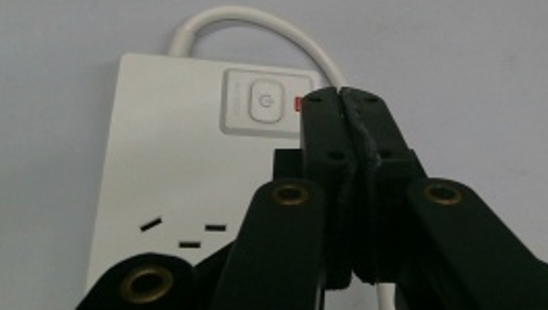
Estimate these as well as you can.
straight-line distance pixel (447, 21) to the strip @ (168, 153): 17.7 centimetres
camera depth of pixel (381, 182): 8.0 centimetres
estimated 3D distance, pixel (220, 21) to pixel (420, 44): 11.1 centimetres
